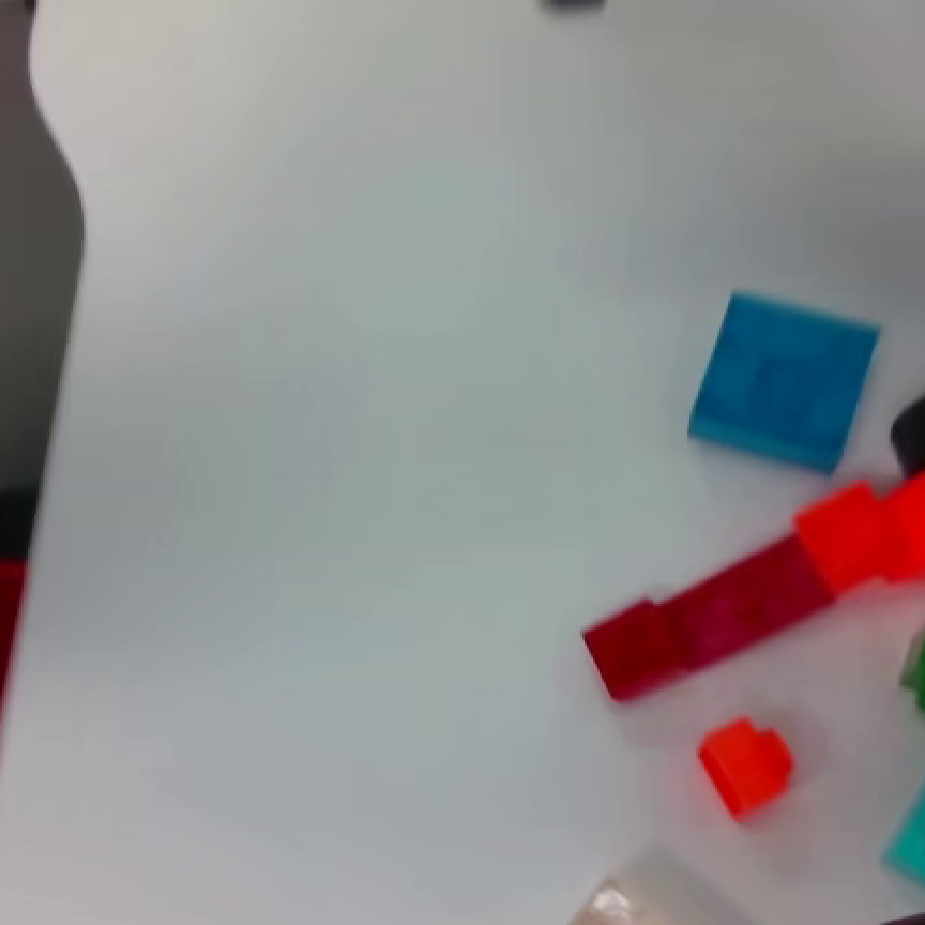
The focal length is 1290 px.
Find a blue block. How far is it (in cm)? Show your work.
Position in the image: (782, 382)
Edges: (710, 361), (856, 401)
Size in the image = sqrt((856 - 710)^2 + (401 - 361)^2) = 151 px
Real size: about 3.1 cm
Distance = focal length * real size / size in the image = 1290 * 3.1 / 151 = 26.5 cm
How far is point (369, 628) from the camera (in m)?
0.278
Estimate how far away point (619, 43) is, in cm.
32.0
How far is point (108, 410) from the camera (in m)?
0.301
